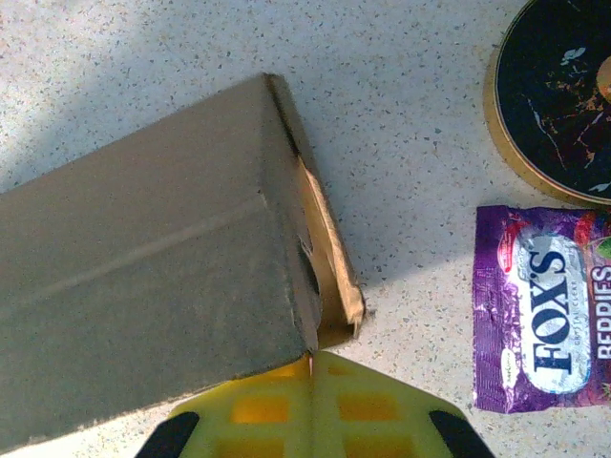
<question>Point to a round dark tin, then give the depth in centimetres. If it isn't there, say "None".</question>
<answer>(554, 106), 23 cm</answer>
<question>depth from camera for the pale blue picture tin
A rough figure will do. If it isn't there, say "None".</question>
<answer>None</answer>
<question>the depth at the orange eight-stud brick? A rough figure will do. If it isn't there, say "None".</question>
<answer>None</answer>
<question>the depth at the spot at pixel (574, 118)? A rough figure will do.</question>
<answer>23 cm.</answer>
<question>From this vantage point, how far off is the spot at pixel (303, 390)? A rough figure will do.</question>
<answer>Roughly 7 cm from the viewpoint.</answer>
